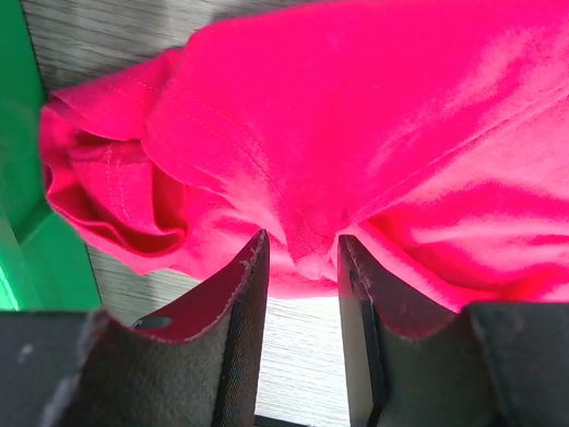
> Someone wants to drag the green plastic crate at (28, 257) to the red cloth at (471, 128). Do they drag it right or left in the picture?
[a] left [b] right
b
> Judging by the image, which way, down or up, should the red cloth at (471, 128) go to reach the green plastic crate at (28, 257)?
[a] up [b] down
b
